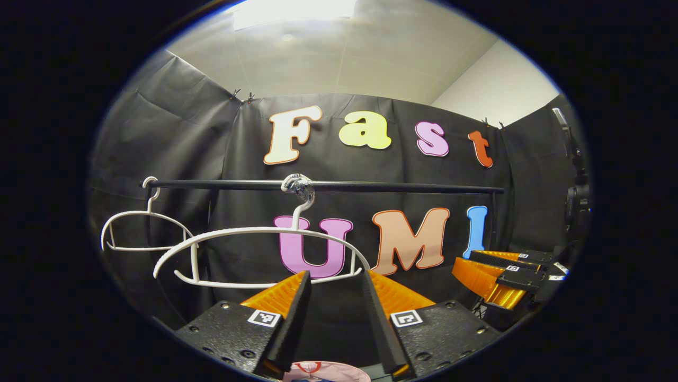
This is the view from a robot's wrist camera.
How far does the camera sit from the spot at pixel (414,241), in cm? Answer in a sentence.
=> In camera coordinates, the spot at pixel (414,241) has a depth of 60.5 cm.
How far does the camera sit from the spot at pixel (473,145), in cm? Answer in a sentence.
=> In camera coordinates, the spot at pixel (473,145) has a depth of 67.9 cm.
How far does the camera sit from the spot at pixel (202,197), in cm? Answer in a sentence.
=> In camera coordinates, the spot at pixel (202,197) has a depth of 55.3 cm.
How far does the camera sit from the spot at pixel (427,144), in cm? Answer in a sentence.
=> In camera coordinates, the spot at pixel (427,144) has a depth of 63.1 cm.
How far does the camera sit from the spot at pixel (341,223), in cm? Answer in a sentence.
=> In camera coordinates, the spot at pixel (341,223) has a depth of 62.7 cm.
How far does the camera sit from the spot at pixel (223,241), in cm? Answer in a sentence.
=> In camera coordinates, the spot at pixel (223,241) has a depth of 58.6 cm.
